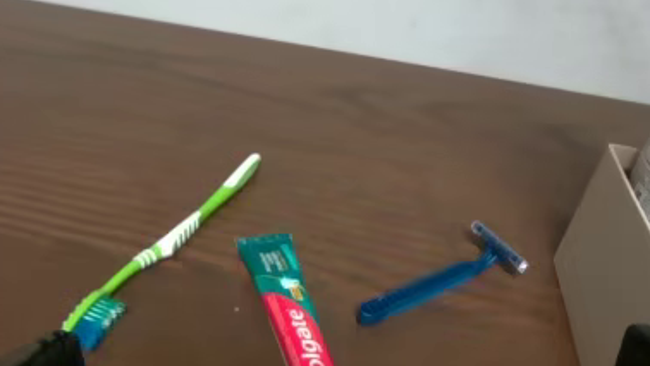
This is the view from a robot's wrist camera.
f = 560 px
Of the spot at <628, 52> and the spot at <59, 191>, the one nearer the lens is the spot at <59, 191>.
The range from the camera to the spot at <592, 315> is 298 mm.
The z-distance from the camera to the spot at <339, 83> is 544 mm.
The spot at <442, 162> sits 451 mm from the camera.
Relative to the camera, the spot at <618, 236> sits at a depth of 281 mm.
The depth at the spot at <305, 183> is 406 mm.
